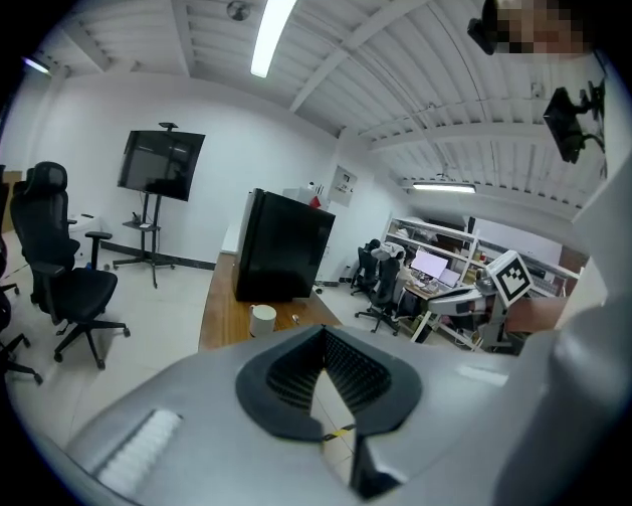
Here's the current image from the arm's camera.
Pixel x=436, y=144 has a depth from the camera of 159.9 cm.
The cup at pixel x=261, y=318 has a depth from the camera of 44.4 cm.
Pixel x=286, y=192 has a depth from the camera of 202.7 cm.
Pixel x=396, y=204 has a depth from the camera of 343.8 cm.
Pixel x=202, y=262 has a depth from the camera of 191.7 cm.
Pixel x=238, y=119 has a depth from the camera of 155.3 cm.
